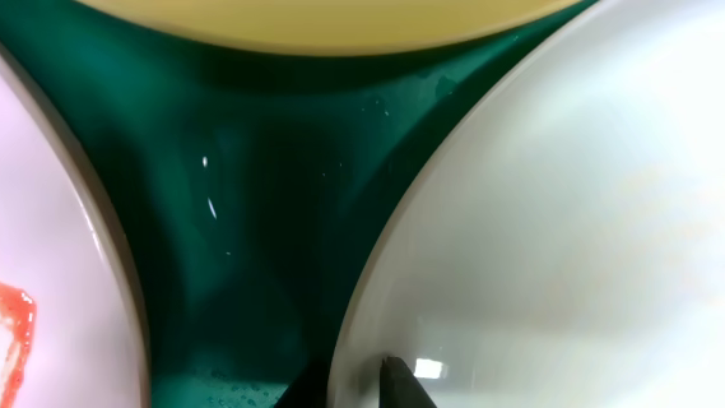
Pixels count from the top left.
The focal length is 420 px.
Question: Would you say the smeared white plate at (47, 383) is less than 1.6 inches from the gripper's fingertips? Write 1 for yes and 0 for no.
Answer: 0

